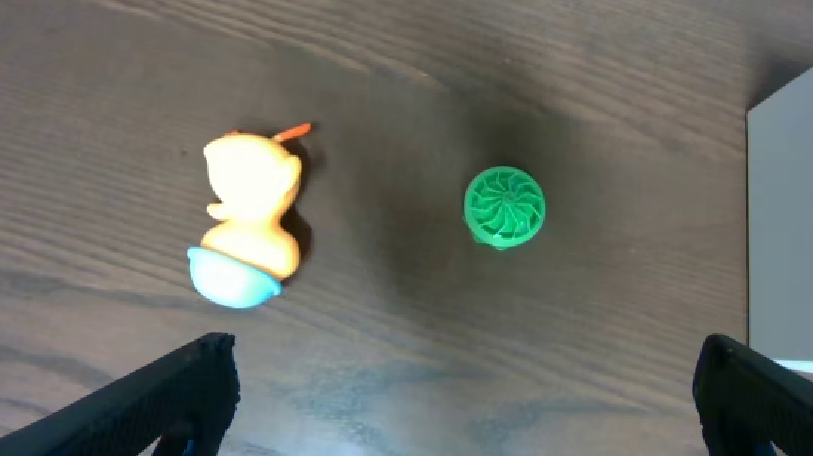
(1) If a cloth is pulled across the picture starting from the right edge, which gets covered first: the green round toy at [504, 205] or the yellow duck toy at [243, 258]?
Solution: the green round toy
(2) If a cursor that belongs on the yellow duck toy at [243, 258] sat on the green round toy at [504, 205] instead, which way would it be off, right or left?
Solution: right
